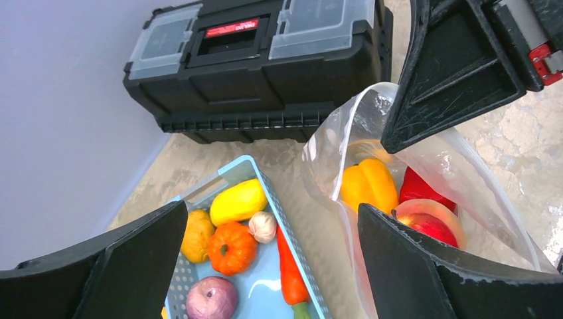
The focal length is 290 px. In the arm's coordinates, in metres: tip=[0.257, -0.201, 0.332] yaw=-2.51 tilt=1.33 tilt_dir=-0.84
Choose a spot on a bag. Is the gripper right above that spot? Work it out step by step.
Bag: at (442, 157)
Where the gripper would land: (365, 271)
Offset right in the picture ~ 0.097 m
Offset up in the picture ~ 0.049 m
Picture right, in the arm's axes = (cos(yaw), sin(yaw)) = (cos(-2.51), sin(-2.51)) = (-0.807, -0.590)
Picture up, in the arm's axes = (-sin(yaw), cos(yaw)) = (0.590, -0.807)
Move = offset right * picture right + offset up * picture up = 0.097 * (-0.807, -0.590) + 0.049 * (0.590, -0.807) = (-0.049, -0.097) m
Target = tip + move = (0.257, -0.201) + (-0.049, -0.097) = (0.208, -0.298) m
Length of the move = sqrt((-0.049)**2 + (-0.097)**2) = 0.109 m
Lined up (within 0.02 m)? 0.109 >= 0.02, so no
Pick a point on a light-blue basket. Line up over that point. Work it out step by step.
Light-blue basket: at (263, 305)
Where the gripper would land: (365, 271)
Offset right in the picture ~ -0.160 m
Offset up in the picture ~ -0.044 m
Picture right, in the arm's axes = (cos(yaw), sin(yaw)) = (cos(-2.51), sin(-2.51)) = (-0.807, -0.590)
Picture up, in the arm's axes = (-sin(yaw), cos(yaw)) = (0.590, -0.807)
Move = offset right * picture right + offset up * picture up = -0.160 * (-0.807, -0.590) + (-0.044) * (0.590, -0.807) = (0.103, 0.130) m
Target = tip + move = (0.257, -0.201) + (0.103, 0.130) = (0.360, -0.071) m
Length of the move = sqrt(0.103**2 + 0.130**2) = 0.166 m
Already lined up (within 0.02 m)? 0.166 >= 0.02, so no
